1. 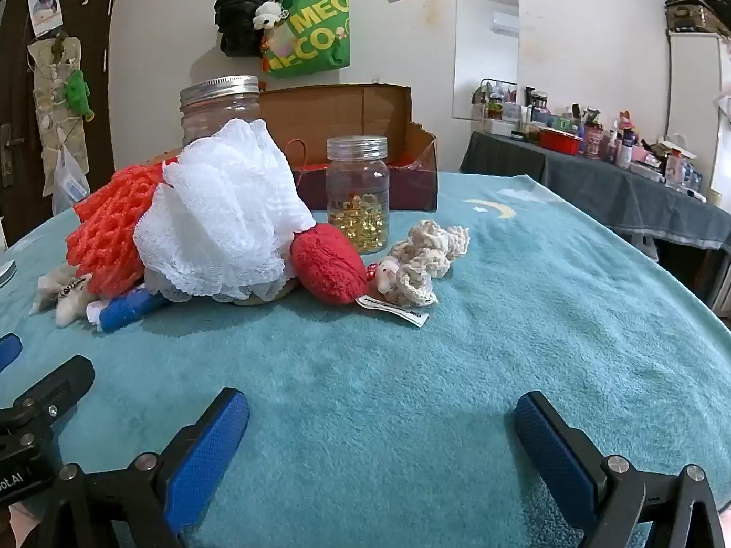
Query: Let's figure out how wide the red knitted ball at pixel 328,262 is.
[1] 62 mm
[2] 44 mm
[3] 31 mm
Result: 2
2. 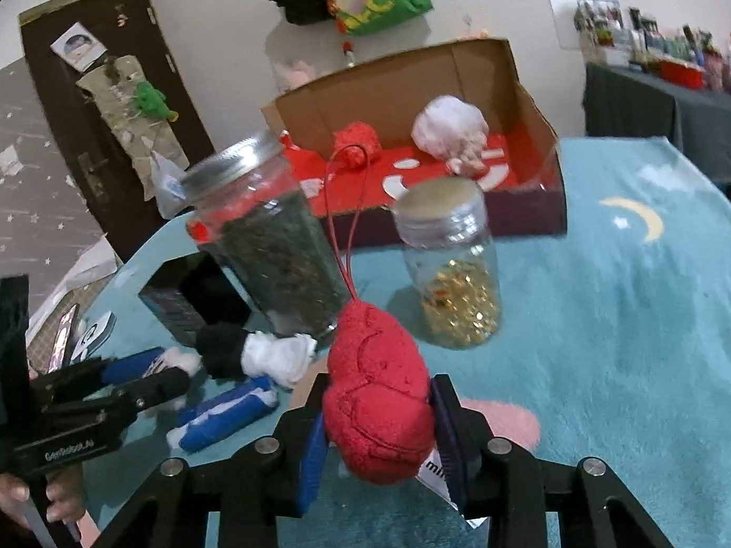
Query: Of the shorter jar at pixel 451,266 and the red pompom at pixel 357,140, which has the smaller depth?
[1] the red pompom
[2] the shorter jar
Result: 2
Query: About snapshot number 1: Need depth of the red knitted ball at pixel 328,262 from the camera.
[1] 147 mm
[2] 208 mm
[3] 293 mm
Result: 1
